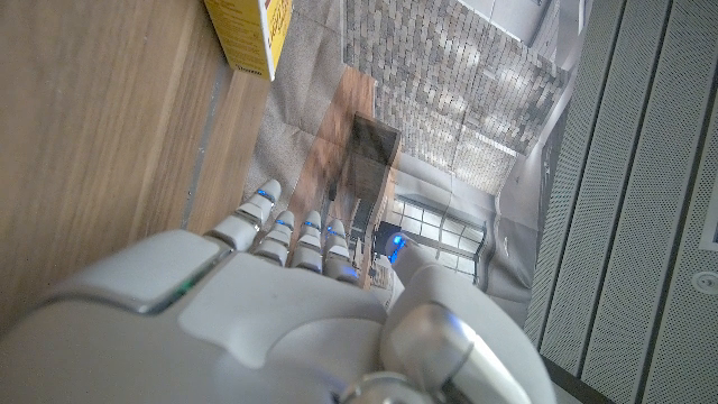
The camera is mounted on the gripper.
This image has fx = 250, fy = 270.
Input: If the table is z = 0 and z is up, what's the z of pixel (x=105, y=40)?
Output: roughly 0.000 metres
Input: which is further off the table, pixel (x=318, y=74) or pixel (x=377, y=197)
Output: pixel (x=377, y=197)
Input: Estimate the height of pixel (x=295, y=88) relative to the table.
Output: roughly 0.047 metres
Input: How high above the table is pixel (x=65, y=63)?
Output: roughly 0.000 metres
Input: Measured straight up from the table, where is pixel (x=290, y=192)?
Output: roughly 0.090 metres
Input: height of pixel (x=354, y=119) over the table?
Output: roughly 0.190 metres
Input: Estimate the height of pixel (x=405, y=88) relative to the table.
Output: roughly 0.294 metres
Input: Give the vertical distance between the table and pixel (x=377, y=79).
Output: roughly 0.219 metres
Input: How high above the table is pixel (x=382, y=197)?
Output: roughly 0.305 metres
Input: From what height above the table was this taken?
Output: roughly 0.106 metres
